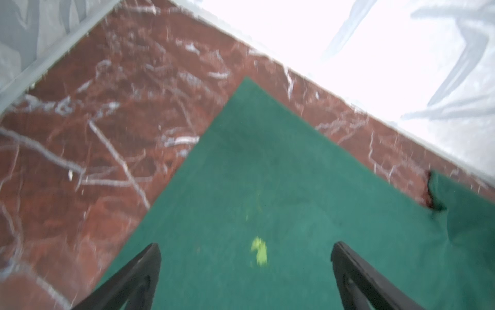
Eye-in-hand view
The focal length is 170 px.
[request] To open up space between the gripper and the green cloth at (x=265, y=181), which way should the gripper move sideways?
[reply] left
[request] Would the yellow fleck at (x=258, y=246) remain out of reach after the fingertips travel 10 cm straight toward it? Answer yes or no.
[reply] yes
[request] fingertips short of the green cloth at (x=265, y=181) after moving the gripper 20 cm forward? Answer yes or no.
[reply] no
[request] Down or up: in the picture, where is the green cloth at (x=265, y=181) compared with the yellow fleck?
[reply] up
